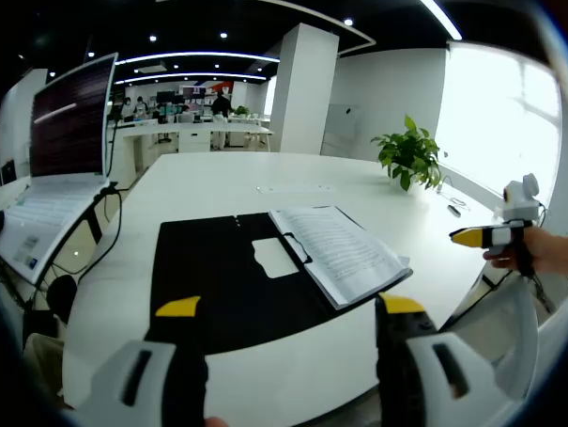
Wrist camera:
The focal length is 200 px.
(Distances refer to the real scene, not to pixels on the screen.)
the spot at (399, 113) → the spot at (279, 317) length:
3.11 metres
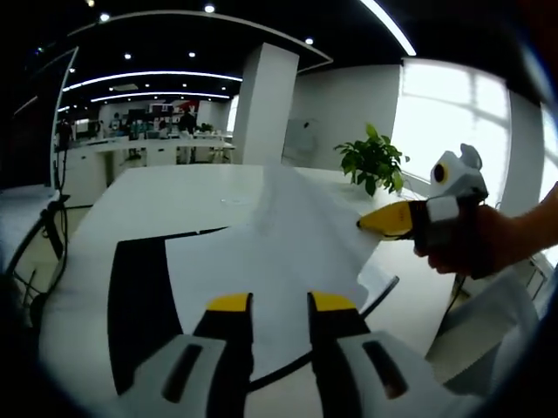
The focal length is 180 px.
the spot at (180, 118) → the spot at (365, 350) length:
4.80 metres
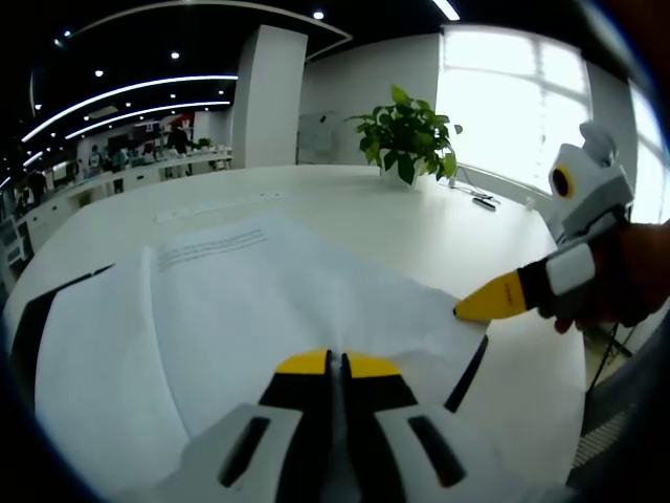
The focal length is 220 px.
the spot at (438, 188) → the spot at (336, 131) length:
2.55 metres
